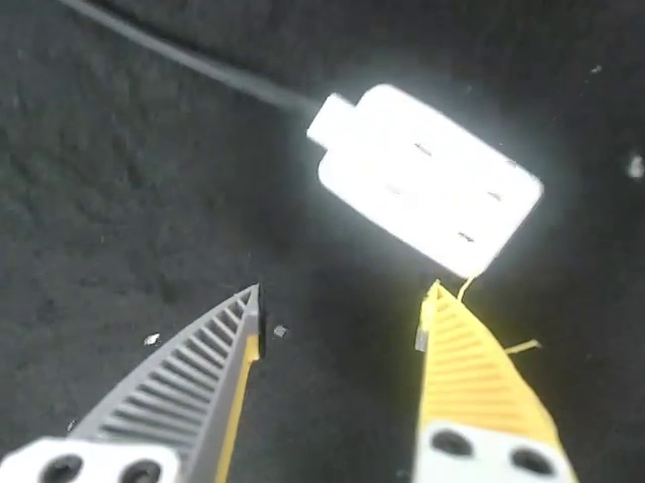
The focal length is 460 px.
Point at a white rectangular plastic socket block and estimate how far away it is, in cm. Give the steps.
Pixel: (406, 166)
Opposite edges: (320, 109), (510, 236)
Span in pixels = √((510 − 320)² + (236 − 109)²) = 229 px
Actual span ≈ 6.9 cm
Distance = focal length × actual span / span in pixels = 460 × 6.9 / 229 = 13.9 cm
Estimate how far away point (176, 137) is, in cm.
13.4
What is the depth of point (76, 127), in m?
0.13
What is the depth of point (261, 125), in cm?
13.4
